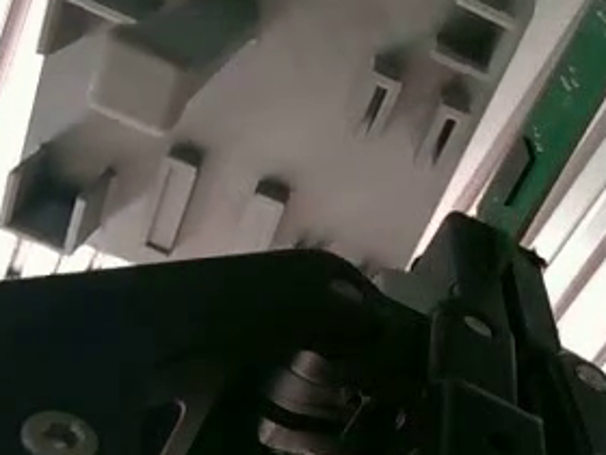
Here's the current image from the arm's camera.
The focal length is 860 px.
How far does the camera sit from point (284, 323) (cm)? I'd estimate 10.6cm.
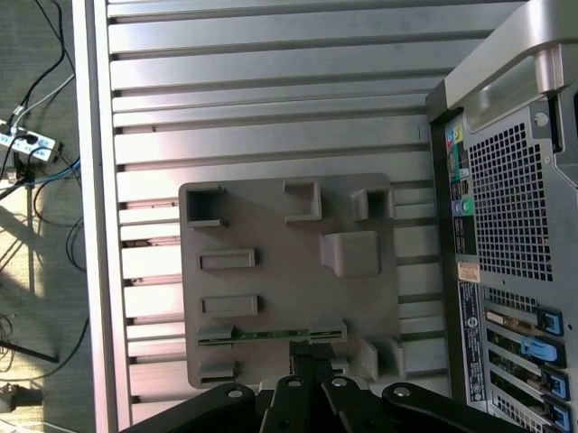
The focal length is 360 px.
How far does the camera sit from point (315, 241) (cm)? I'd estimate 36.4cm.
